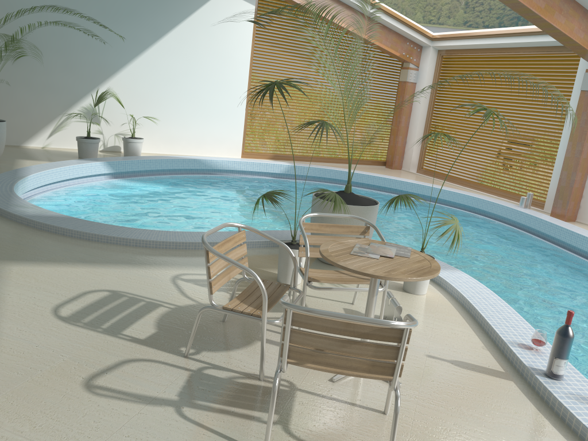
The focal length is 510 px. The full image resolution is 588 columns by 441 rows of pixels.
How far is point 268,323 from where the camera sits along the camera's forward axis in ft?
9.19

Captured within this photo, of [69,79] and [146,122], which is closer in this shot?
[69,79]

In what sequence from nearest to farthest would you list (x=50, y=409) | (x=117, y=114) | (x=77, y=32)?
(x=50, y=409) < (x=77, y=32) < (x=117, y=114)

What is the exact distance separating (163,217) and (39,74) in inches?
185

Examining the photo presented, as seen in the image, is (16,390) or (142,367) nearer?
(16,390)

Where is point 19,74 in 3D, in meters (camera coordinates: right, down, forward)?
(-5.00, -2.67, 9.29)

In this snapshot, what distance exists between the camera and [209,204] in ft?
26.2

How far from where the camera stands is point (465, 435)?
2591 millimetres

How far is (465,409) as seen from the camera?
282 centimetres

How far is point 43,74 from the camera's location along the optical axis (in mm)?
9451

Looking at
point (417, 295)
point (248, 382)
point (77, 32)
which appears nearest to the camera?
point (248, 382)

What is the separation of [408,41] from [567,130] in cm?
471

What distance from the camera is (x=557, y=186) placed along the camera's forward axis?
886 cm

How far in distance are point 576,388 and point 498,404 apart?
531 mm

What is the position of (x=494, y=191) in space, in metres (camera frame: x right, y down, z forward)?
(4.24, -0.61, 10.76)

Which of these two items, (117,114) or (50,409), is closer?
(50,409)

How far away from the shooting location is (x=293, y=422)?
2.52 m

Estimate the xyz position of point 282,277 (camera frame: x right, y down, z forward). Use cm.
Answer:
(-10, 48, 432)

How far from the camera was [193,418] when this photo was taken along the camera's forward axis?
2467 millimetres

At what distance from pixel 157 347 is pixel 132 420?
0.69 metres

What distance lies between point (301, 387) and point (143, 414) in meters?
0.86

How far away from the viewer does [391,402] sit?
110 inches

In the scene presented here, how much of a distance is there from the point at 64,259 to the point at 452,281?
3430 mm
